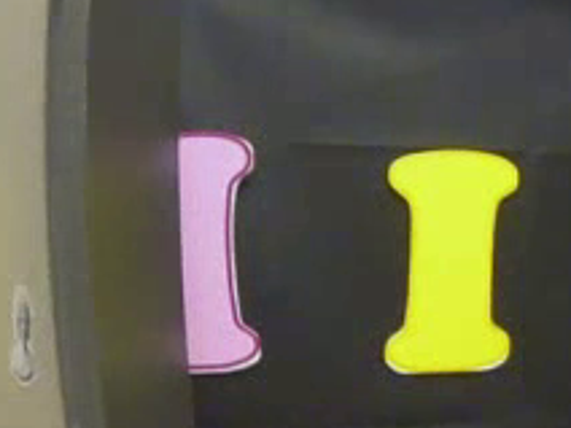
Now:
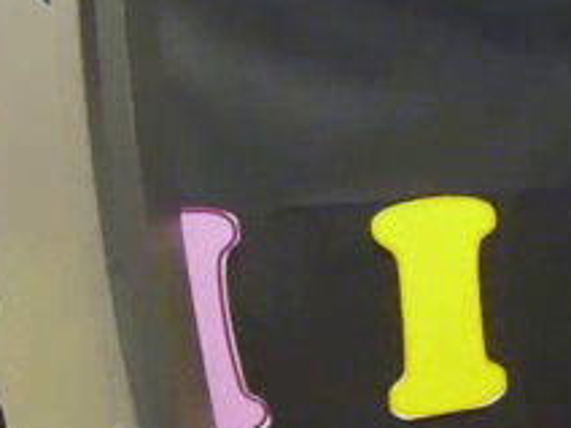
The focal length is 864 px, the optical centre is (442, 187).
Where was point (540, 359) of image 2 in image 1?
[548, 328]
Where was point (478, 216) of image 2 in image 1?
[500, 175]
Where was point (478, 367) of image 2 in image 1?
[482, 329]
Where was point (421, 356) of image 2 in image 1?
[424, 311]
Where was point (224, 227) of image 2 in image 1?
[237, 155]
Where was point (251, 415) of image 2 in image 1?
[237, 349]
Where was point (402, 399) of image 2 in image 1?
[399, 352]
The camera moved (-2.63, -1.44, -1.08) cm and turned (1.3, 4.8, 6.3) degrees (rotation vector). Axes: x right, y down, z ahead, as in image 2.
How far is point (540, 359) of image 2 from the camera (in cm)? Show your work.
Match in image 1: (548, 328)
Lens distortion: too large to triangulate
Depth by eye: about 47.8 cm
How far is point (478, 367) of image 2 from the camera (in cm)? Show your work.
Match in image 1: (482, 329)
Lens distortion: too large to triangulate
Depth by eye: about 46.6 cm
